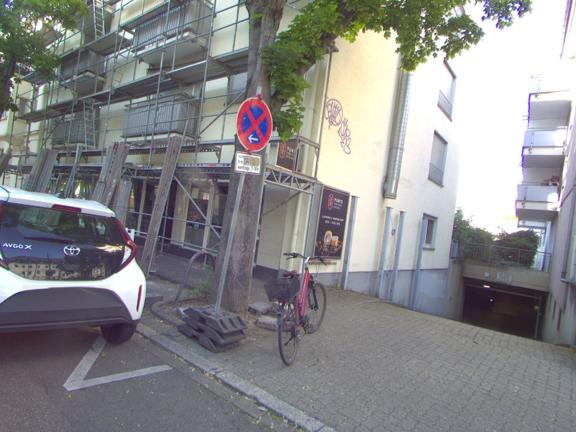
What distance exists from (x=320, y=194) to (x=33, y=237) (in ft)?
18.4

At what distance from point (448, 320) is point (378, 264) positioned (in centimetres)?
907

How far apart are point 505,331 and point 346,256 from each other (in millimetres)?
18175

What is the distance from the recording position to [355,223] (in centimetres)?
915

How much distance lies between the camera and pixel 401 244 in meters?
11.5

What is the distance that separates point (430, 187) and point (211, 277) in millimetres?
9746

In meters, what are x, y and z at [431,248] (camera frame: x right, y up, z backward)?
(6.13, -1.34, -15.25)

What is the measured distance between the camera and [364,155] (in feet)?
31.4

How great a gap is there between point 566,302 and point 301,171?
9531mm

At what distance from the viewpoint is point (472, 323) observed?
22.5m

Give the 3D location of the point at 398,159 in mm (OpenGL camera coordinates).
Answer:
(3232, 1591, -10495)

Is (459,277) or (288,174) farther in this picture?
(459,277)

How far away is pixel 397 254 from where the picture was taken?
11456 mm

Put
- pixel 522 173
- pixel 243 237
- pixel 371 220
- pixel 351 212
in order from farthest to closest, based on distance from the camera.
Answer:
pixel 522 173 → pixel 371 220 → pixel 351 212 → pixel 243 237

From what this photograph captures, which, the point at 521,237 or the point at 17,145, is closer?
the point at 17,145

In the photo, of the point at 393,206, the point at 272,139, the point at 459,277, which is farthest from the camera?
the point at 459,277

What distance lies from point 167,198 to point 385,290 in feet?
24.7

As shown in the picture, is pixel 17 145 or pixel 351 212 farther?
pixel 17 145

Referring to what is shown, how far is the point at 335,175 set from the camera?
852 cm

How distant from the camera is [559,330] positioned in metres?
12.6

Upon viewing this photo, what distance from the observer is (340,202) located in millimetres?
8332

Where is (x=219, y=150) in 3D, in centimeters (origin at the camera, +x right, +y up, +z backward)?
(-175, 161, -913)

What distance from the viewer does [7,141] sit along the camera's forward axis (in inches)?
861
